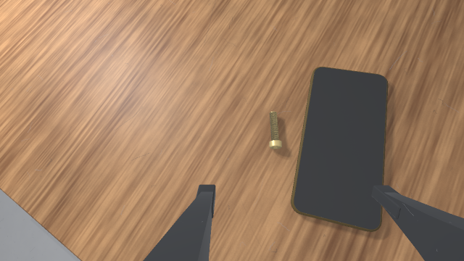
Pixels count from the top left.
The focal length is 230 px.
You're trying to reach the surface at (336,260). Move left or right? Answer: right
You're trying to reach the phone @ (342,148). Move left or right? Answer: right
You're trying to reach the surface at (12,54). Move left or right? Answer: left
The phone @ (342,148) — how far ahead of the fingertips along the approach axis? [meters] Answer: 0.095 m
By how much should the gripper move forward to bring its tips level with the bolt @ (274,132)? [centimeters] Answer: 11.2 cm
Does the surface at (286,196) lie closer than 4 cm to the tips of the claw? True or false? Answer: false
